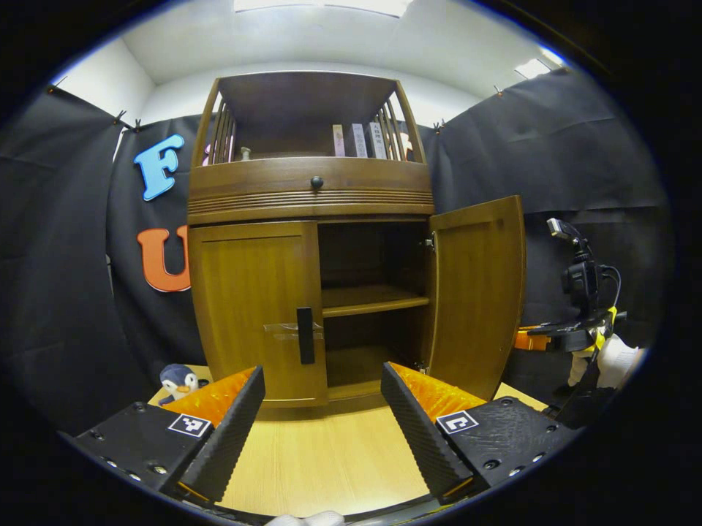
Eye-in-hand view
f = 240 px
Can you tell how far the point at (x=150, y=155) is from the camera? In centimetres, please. 64.1 centimetres
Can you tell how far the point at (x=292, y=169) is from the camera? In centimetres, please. 42.5 centimetres
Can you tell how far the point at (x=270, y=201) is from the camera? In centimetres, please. 41.6 centimetres
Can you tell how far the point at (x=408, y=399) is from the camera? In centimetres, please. 9.8 centimetres
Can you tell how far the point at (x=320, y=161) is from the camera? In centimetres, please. 43.9 centimetres
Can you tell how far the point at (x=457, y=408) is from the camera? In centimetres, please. 8.4 centimetres
